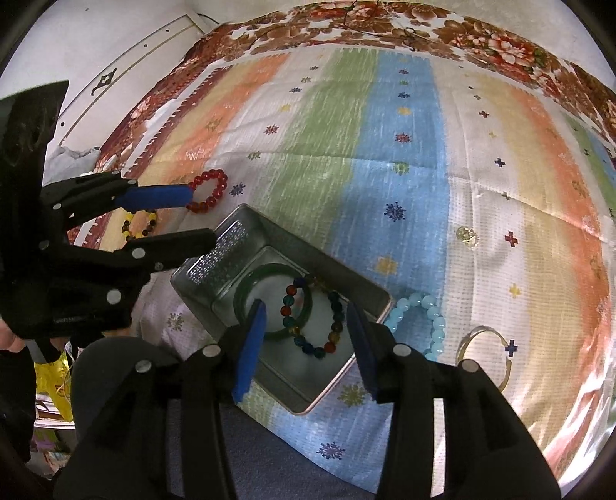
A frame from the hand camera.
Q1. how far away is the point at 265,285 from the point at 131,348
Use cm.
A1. 16.4 cm

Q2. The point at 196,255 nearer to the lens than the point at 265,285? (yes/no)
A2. yes

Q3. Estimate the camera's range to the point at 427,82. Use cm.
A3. 31.8 cm

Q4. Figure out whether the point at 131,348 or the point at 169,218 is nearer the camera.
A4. the point at 131,348

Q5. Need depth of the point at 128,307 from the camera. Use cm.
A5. 7.7 cm

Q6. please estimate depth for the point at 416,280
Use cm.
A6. 19.7 cm

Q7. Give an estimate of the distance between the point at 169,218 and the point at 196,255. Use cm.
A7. 22.1 cm

